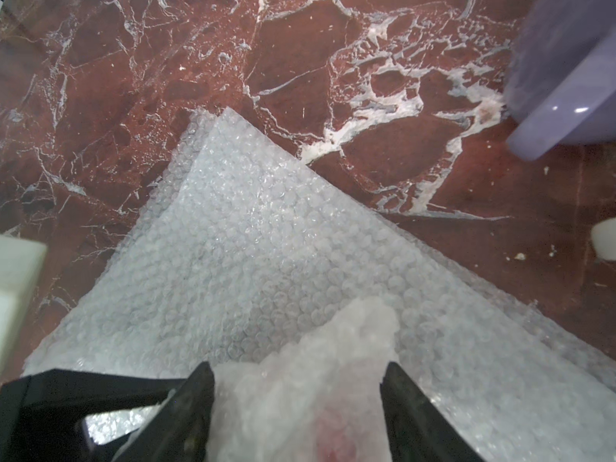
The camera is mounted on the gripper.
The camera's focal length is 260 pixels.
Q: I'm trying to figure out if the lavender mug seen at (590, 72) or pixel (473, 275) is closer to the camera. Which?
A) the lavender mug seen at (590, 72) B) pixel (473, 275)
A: A) the lavender mug seen at (590, 72)
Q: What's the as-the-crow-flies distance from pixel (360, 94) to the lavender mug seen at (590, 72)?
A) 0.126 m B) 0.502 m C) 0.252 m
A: A) 0.126 m
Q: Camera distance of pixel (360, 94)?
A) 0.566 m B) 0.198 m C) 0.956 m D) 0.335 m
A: B) 0.198 m
